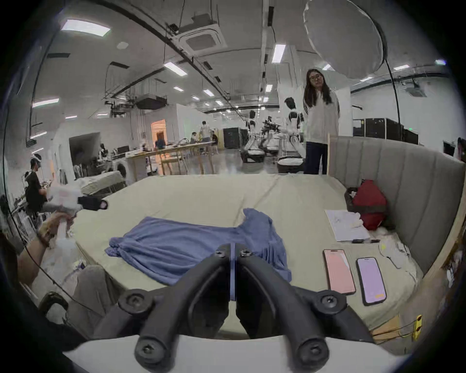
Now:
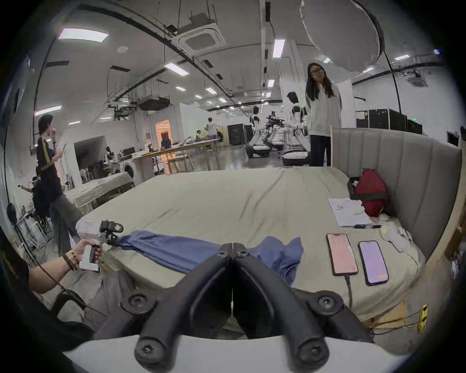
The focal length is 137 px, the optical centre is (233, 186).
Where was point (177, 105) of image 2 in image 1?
[174, 106]
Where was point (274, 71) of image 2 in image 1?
[273, 76]
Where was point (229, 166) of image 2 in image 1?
[223, 170]
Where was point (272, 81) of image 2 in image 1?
[270, 86]
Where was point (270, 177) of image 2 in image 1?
[265, 183]
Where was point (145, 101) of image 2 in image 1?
[142, 99]
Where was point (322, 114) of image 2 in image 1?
[319, 121]
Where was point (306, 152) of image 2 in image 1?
[301, 159]
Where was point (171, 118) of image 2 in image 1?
[167, 118]
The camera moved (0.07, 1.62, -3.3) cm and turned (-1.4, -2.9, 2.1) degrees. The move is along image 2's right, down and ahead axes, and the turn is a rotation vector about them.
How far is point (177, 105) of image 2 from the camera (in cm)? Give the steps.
Match in image 1: (174, 106)
Lens distortion: too large to triangulate
Depth ≈ 603.6 cm
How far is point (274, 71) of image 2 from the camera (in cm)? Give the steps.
Match in image 1: (273, 76)
Lens distortion: too large to triangulate
Depth ≈ 506.9 cm
